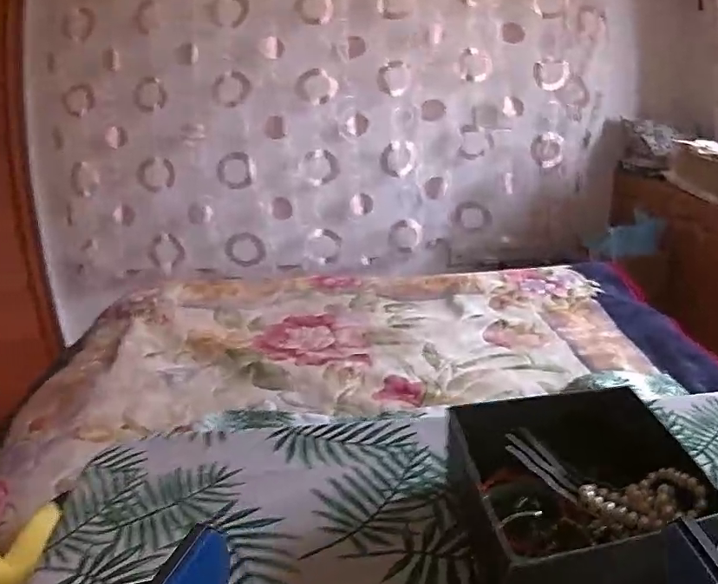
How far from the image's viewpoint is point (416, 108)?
2.013 m

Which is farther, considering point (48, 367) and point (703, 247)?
point (703, 247)

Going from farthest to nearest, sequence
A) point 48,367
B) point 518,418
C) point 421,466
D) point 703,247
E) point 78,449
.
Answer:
point 703,247 > point 48,367 > point 78,449 > point 421,466 > point 518,418

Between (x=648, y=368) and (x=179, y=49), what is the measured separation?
1.912 meters

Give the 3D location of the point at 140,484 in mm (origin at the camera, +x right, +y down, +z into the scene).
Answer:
(-162, 130, 344)

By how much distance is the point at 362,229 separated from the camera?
2.162 metres

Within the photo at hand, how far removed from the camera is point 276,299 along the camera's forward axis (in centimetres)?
140.4

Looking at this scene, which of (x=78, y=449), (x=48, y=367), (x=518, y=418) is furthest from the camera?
(x=48, y=367)

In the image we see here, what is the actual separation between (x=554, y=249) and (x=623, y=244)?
0.445 meters

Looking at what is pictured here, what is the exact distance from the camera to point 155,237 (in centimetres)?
208.1

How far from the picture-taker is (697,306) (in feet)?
5.336

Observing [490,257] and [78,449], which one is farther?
[490,257]

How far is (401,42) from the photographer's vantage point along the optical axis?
6.281ft

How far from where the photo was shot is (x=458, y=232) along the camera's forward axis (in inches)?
86.29

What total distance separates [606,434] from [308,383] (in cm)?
72.8

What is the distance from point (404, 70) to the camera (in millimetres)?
1957

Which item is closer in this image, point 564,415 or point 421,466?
point 564,415

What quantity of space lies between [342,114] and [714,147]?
1397mm

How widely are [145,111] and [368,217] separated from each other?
39.81 inches

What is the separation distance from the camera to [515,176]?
6.920ft

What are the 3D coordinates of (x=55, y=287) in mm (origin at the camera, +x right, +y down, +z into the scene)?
(-1336, -68, 2078)

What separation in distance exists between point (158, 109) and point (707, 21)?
2239mm

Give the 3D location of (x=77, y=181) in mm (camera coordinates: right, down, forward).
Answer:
(-1168, -486, 1960)
